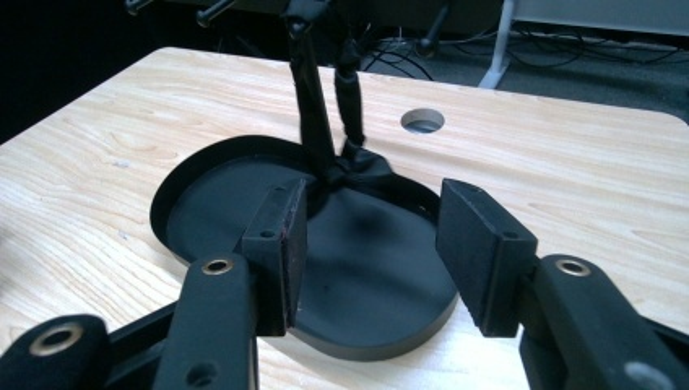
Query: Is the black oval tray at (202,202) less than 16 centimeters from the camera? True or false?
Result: false
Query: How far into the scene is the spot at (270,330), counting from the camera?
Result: 7.7 centimeters
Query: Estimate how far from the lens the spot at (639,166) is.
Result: 32.2 centimeters
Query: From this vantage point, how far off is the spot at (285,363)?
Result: 24.6 centimeters
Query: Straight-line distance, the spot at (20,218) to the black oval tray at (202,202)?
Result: 21.8 centimeters
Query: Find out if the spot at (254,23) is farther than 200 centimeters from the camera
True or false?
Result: false
